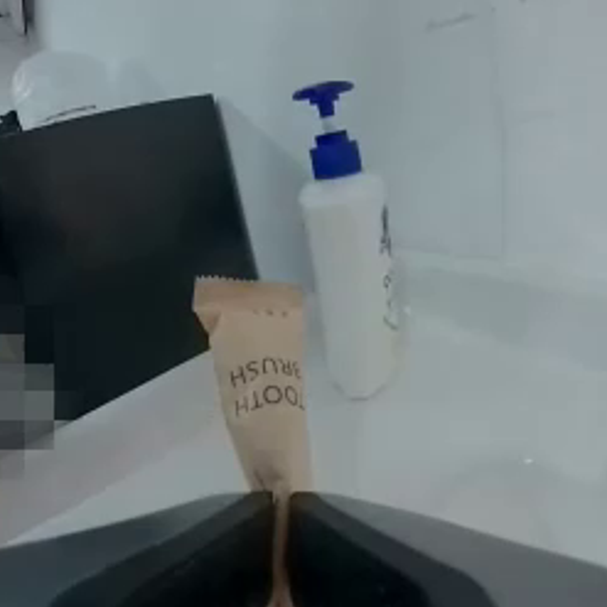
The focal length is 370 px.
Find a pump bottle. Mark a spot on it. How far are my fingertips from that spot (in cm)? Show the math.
Where the fingertips would meet: at (267, 475), depth ≈ 10.7 cm
Pump bottle: at (352, 278), depth ≈ 21.9 cm
Forward = object depth − fingertip depth = 21.9 − 10.7 = 11.2 cm
Right of the fingertips ≈ 4.4 cm
Down from the fingertips ≈ -6.6 cm
Total distance = √(forward² + right² + down²) = √(11.2² + 4.4² + (-6.6)²) = 13.7 cm
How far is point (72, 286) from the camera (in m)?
0.480
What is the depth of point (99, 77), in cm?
83.4
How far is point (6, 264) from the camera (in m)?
0.423
